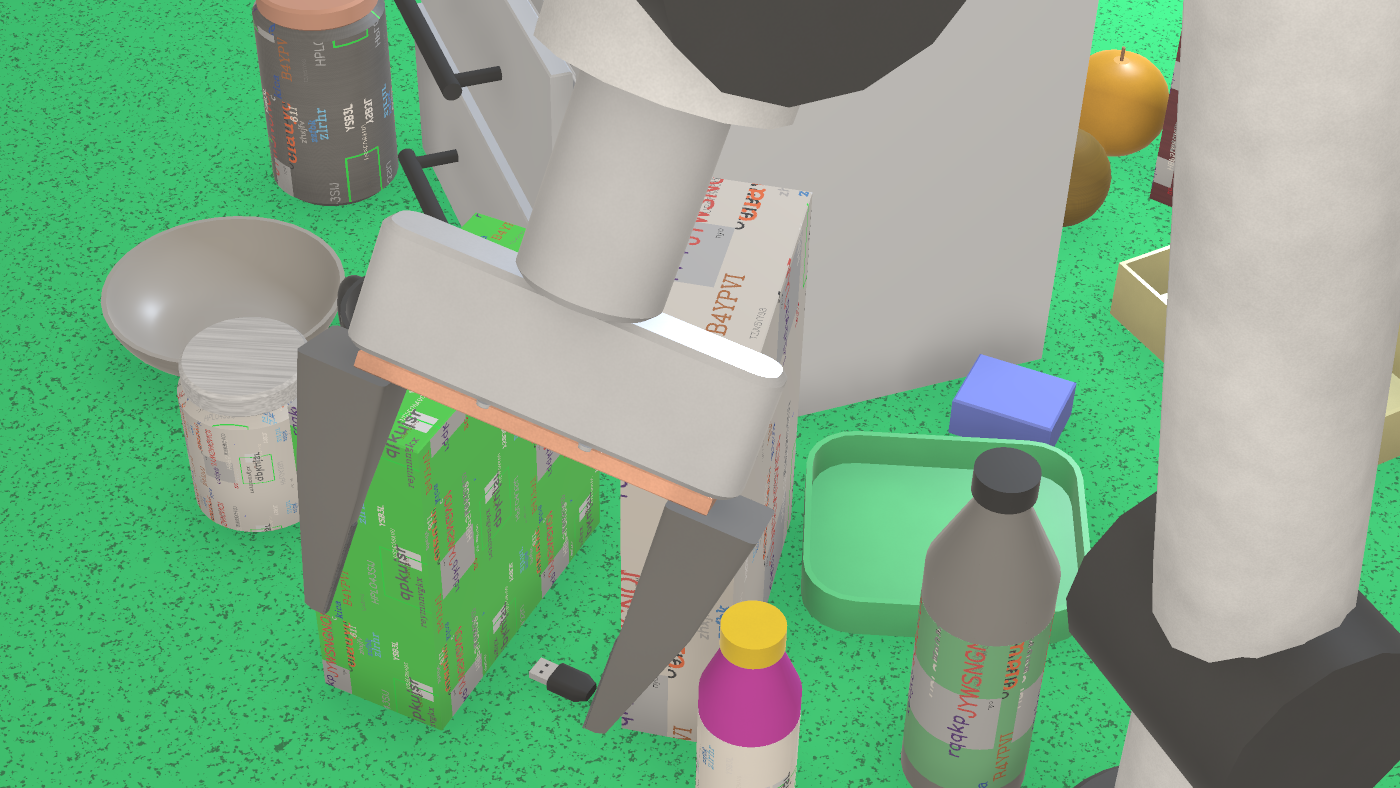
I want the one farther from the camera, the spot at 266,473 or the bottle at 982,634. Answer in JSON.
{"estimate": "spot at 266,473"}

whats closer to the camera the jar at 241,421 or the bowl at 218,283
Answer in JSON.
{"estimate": "jar"}

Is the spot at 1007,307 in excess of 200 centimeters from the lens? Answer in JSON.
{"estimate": false}

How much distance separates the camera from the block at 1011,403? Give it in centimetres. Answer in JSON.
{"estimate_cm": 127.0}

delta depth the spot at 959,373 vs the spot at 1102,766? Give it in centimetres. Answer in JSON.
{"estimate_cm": 22.3}

